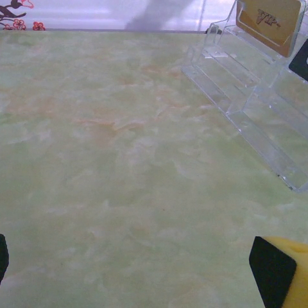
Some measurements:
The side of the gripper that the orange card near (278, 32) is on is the right.
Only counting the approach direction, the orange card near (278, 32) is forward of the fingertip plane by 0.206 metres.
